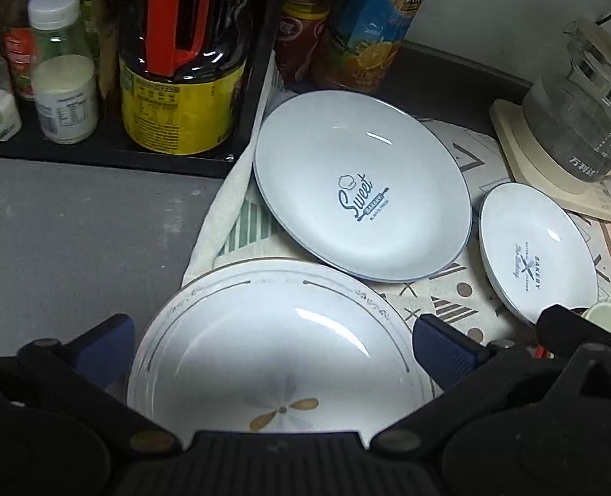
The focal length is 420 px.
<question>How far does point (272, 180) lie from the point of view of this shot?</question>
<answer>approx. 0.338 metres</answer>
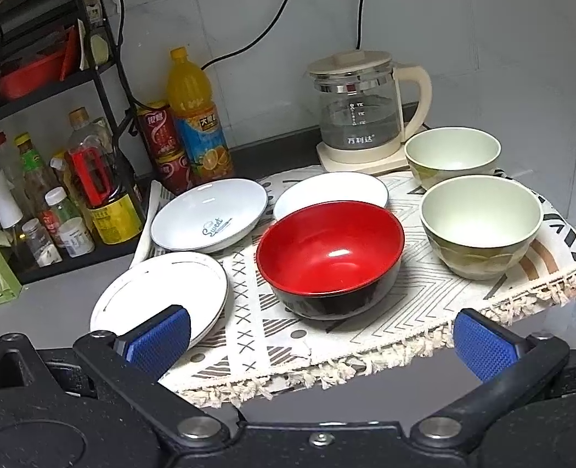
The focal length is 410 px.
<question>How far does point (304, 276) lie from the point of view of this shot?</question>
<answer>approx. 0.507 metres</answer>
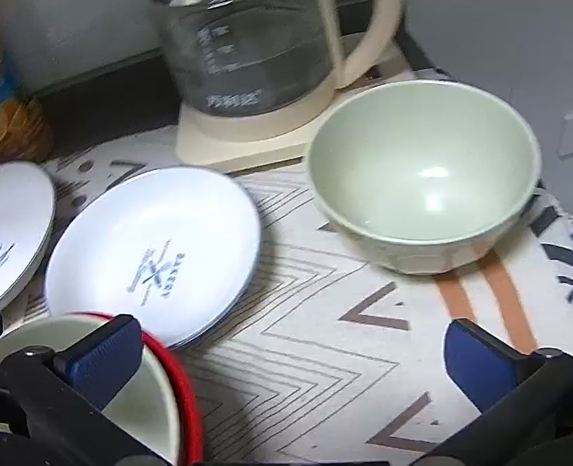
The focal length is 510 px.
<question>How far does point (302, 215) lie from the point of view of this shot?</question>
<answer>approx. 0.398 metres</answer>
